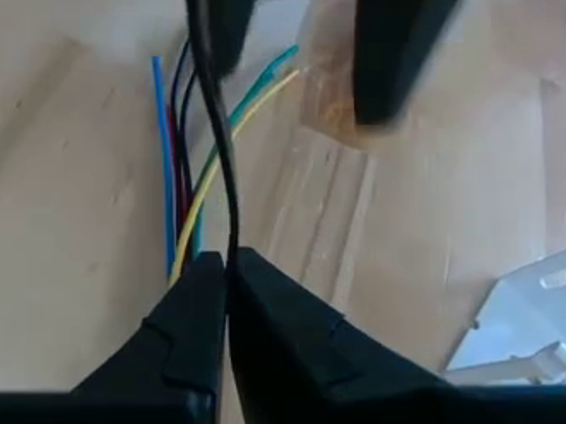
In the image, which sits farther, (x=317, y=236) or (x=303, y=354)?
(x=317, y=236)

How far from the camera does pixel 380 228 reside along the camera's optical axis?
0.236m

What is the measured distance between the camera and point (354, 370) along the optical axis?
6.4 cm

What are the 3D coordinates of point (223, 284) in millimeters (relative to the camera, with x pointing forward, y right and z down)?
(86, -10, 11)

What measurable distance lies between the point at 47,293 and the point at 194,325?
119 mm

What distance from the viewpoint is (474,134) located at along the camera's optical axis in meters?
0.282

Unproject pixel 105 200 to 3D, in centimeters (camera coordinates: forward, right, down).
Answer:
(19.1, -6.4, -0.4)

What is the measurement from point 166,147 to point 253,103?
4.7 cm

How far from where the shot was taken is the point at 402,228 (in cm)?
24.0

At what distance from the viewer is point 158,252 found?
7.54 inches

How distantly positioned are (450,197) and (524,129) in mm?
70

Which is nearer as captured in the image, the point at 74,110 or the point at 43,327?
the point at 43,327

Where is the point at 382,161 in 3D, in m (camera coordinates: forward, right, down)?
(0.251, 0.042, -0.023)

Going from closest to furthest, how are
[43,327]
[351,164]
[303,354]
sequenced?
[303,354] < [43,327] < [351,164]

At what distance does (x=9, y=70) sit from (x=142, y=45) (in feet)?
0.185

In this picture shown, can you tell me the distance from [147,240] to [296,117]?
8.9 centimetres

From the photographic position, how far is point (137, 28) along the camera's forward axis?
227mm

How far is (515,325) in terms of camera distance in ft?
0.751

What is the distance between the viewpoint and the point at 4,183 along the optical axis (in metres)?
0.178

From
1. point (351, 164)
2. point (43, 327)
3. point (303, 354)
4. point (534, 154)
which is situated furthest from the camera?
point (534, 154)

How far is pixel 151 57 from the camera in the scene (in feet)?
0.734

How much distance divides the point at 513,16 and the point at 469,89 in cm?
7.6

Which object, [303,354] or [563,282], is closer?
[303,354]
